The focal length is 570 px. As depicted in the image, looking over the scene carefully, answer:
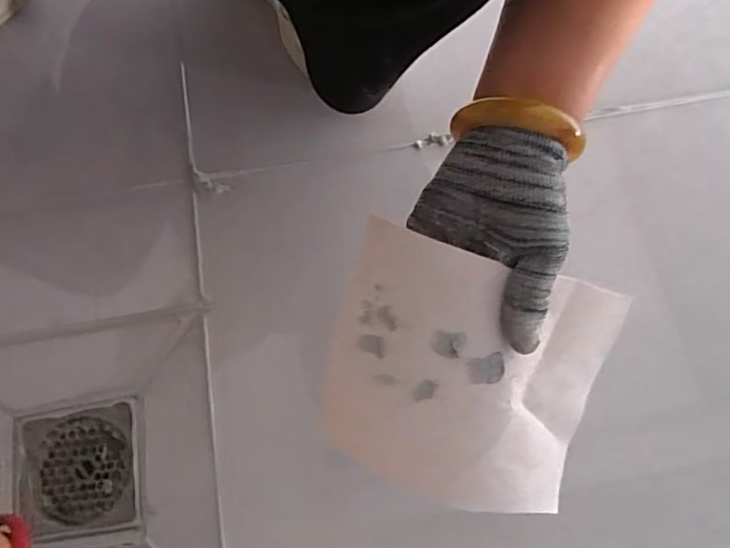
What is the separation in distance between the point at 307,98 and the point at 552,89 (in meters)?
0.30

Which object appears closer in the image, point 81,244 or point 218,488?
point 218,488

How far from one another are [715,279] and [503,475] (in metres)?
0.29

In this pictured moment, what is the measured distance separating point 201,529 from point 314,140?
0.34m

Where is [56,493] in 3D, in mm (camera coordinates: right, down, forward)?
(-242, 172, 447)

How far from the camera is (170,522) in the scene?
0.43 m

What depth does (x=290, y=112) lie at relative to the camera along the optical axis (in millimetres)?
537

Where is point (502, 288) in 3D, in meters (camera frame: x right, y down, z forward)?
(0.075, 0.008, 0.312)

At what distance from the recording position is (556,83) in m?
0.30

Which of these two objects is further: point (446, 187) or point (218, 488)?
point (218, 488)

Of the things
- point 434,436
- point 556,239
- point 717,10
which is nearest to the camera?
point 556,239

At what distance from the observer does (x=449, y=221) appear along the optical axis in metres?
0.32

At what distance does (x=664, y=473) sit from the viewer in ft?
1.52

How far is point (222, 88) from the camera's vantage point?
1.768 feet

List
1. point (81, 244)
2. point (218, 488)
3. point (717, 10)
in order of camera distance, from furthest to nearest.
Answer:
1. point (81, 244)
2. point (717, 10)
3. point (218, 488)

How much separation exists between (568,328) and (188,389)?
0.29 m

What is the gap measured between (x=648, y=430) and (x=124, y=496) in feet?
1.39

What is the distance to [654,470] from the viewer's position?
464 mm

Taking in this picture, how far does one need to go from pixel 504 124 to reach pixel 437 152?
201 millimetres

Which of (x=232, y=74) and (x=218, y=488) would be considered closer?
(x=218, y=488)

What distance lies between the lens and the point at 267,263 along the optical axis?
1.585 feet

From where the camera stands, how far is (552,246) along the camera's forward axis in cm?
29.2

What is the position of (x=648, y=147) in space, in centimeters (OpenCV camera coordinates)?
(26.1, -11.7, 52.6)
